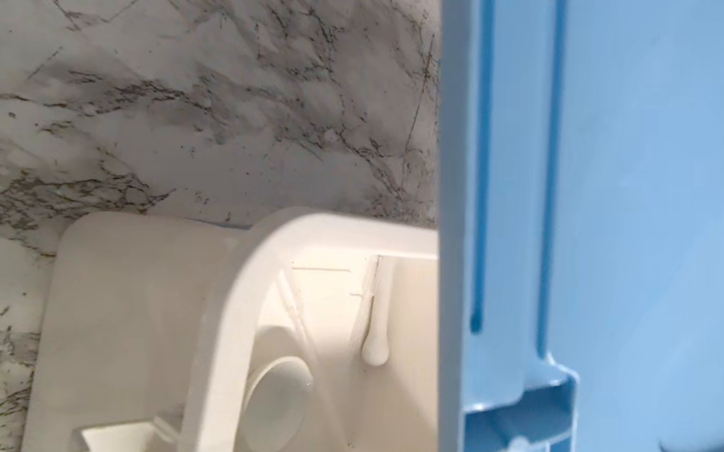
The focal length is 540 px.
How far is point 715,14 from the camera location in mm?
82

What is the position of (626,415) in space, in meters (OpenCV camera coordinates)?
(0.054, 0.036, 0.104)

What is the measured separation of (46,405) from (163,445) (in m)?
0.122

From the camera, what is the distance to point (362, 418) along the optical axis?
1.680 ft

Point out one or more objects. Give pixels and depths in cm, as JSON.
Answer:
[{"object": "white pestle-like stick", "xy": [374, 335], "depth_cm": 49.2}, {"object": "shallow white ceramic dish", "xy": [278, 405], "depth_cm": 42.0}]

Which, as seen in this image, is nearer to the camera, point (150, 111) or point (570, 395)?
point (570, 395)

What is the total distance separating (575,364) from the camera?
0.316ft

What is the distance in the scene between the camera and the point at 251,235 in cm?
17.2

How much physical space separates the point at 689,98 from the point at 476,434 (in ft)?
0.213

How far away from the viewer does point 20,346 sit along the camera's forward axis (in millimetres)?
290

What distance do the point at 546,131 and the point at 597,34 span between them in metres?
0.016

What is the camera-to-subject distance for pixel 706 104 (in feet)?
0.284

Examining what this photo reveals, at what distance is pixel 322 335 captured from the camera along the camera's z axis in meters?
0.451

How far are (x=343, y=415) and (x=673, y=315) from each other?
0.424m

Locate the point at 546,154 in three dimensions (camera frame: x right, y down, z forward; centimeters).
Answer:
(2.8, -1.0, 7.8)

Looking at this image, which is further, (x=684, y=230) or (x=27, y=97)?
(x=27, y=97)

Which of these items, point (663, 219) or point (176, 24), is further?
point (176, 24)

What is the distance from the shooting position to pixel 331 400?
47.7cm
